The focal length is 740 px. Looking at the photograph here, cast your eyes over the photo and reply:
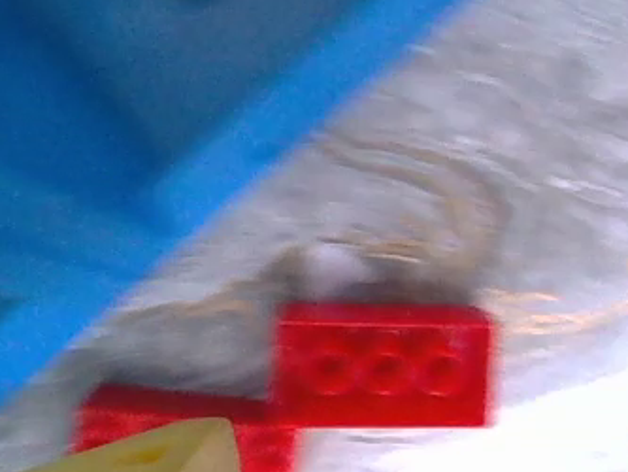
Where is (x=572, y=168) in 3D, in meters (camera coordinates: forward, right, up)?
(0.226, 0.082, 0.021)

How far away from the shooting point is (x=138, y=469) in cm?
8.2

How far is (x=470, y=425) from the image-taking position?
217 millimetres

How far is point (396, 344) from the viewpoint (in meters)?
0.217

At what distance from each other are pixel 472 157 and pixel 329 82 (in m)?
0.073

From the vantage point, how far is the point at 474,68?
0.222 metres

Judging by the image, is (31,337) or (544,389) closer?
(31,337)

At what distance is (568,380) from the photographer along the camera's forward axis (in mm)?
237

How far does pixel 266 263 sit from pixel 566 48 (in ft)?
0.377

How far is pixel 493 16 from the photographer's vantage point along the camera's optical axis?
21.9cm

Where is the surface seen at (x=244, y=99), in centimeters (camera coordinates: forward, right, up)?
(22.1, -2.0, 4.1)

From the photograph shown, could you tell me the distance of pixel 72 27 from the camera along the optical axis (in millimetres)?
220

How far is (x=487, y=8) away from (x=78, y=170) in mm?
130

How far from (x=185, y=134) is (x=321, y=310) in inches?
2.57

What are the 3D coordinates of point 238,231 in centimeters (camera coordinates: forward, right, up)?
(23.2, -2.2, 0.2)

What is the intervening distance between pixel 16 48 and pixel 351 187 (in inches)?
3.87

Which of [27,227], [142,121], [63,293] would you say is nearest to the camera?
[27,227]

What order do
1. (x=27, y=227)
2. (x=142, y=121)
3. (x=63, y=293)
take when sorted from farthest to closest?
1. (x=142, y=121)
2. (x=63, y=293)
3. (x=27, y=227)

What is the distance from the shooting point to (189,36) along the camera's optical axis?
8.65 inches

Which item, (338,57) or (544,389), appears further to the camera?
(544,389)

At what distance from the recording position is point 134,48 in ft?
0.724

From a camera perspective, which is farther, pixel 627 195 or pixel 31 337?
pixel 627 195

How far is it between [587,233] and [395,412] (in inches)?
3.26
